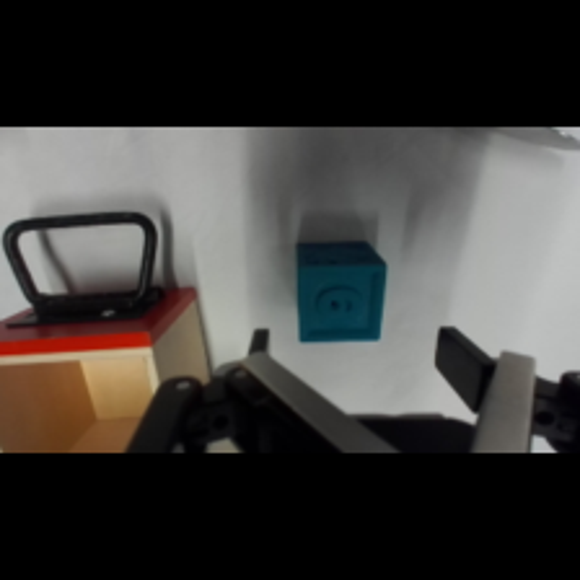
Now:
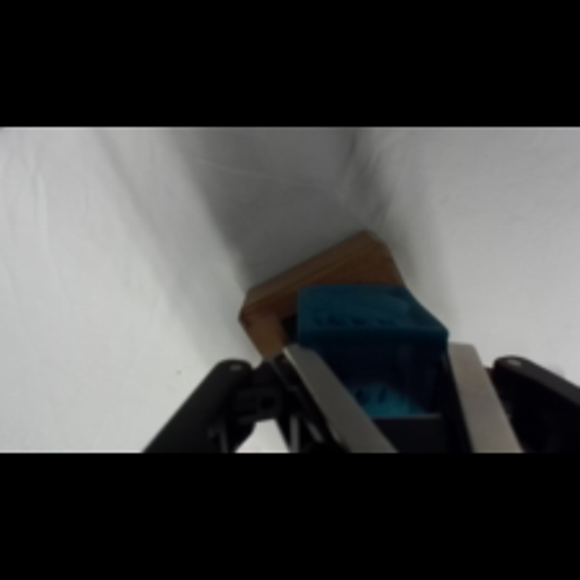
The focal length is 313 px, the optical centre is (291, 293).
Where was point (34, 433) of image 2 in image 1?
out of view
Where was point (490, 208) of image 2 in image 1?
out of view
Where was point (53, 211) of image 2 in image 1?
out of view
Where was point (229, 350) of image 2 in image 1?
out of view
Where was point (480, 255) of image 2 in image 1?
out of view
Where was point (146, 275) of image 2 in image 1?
out of view
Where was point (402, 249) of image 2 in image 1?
out of view
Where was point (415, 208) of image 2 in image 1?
out of view
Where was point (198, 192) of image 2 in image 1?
out of view
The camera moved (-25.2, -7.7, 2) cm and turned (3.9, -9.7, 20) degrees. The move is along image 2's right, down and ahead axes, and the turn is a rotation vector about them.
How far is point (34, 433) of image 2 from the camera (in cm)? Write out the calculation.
Same point in image 1: out of view, so can't triangulate
Depth by eye ~ 24.7 cm
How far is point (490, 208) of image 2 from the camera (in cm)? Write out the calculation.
Same point in image 1: out of view, so can't triangulate
Depth by eye ~ 18.1 cm
